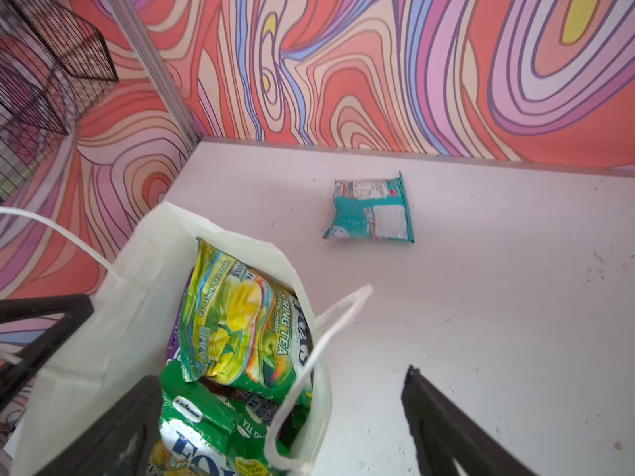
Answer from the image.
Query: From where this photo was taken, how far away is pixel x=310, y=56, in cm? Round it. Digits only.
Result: 51
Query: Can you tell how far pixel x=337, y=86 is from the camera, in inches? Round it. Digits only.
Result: 22
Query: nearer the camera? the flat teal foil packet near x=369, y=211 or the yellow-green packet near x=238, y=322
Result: yellow-green packet
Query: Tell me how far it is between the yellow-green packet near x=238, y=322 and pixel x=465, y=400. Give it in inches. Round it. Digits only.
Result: 12
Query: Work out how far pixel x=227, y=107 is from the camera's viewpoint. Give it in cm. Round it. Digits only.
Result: 65
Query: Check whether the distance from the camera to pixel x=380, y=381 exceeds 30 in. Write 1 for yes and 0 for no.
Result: 0
